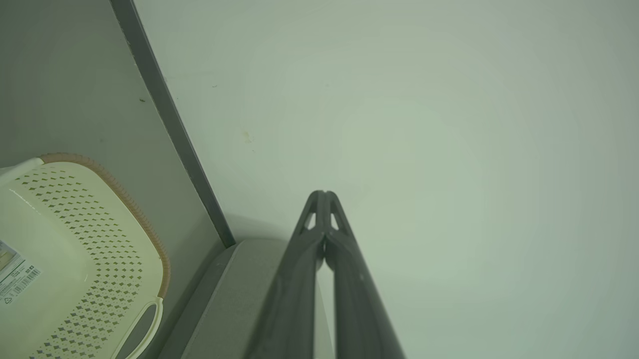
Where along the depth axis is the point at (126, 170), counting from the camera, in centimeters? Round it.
~50 centimeters
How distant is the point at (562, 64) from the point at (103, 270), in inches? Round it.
~37 inches
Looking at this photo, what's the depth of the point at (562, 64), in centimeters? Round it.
~43 centimeters
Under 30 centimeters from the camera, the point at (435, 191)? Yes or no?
no
